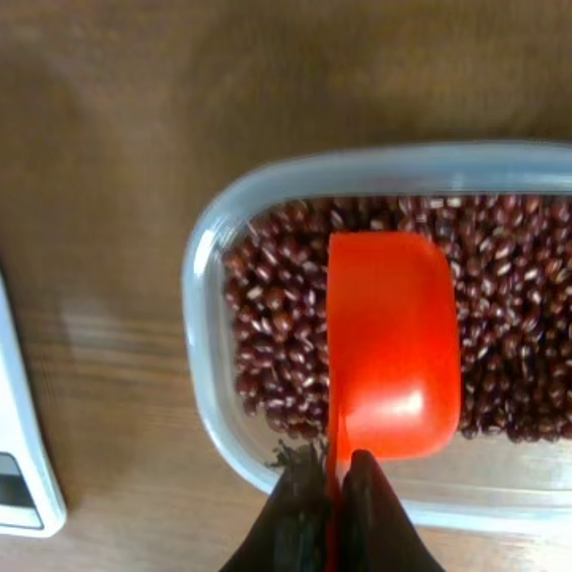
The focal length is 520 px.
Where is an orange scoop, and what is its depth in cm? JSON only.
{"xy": [390, 302], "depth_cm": 10.8}
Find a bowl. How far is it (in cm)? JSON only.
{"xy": [482, 471], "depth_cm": 24.3}
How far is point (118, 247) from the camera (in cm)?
25.4
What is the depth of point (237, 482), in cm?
27.5
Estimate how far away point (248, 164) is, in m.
0.229
